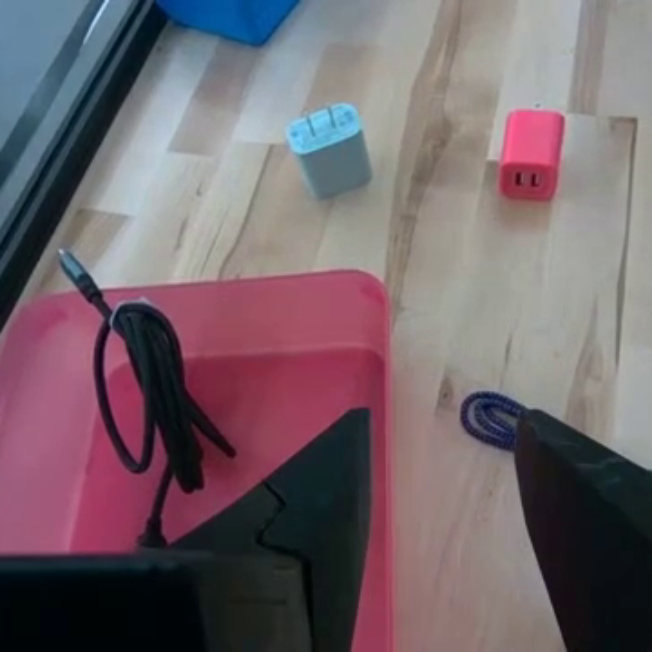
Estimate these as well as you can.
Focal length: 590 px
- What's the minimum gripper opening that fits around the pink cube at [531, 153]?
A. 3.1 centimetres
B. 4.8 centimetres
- A
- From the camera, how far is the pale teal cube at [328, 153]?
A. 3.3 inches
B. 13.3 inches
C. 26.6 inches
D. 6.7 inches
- B
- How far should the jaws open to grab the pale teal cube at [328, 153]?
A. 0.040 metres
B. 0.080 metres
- A
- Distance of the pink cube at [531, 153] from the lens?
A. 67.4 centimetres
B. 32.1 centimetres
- B
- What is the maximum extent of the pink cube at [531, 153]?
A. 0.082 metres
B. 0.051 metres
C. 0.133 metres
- B
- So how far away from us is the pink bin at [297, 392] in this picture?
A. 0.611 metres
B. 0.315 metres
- B
